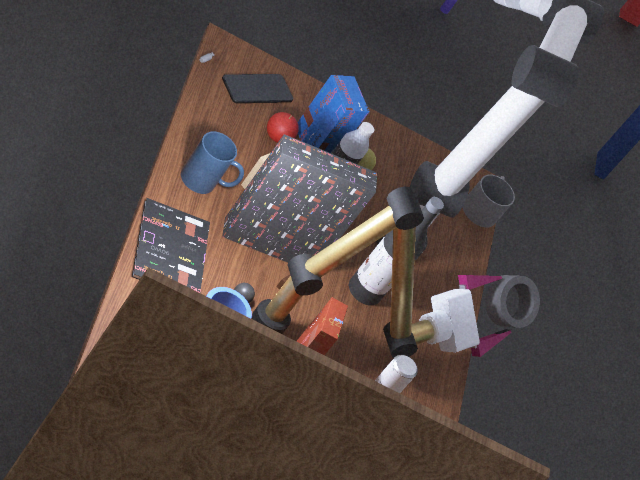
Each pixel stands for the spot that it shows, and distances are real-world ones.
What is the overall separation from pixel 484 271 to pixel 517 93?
1.964 feet

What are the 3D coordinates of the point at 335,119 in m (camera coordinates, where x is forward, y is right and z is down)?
(4.082, 0.032, -0.252)

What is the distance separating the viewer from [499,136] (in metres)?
3.81

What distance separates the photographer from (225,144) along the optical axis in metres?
3.94

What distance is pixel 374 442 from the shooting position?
3.37m

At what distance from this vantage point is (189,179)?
393.8cm

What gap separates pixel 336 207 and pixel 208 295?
1.025ft

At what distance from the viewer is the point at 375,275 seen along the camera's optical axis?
3.92m

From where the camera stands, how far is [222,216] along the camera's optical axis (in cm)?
394.6

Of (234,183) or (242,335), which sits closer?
(242,335)

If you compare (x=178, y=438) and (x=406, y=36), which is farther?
(x=406, y=36)

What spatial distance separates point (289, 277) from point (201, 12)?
5.630 feet

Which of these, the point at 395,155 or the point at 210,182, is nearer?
the point at 210,182

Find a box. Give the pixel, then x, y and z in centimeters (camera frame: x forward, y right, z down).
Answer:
(333,113), at (408.9, 2.8, -26.5)

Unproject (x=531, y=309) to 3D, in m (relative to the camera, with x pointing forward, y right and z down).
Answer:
(4.025, 0.436, 0.143)

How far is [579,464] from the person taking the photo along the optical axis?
4.91 m

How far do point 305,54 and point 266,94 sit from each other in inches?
46.42

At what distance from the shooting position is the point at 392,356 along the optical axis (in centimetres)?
384.5
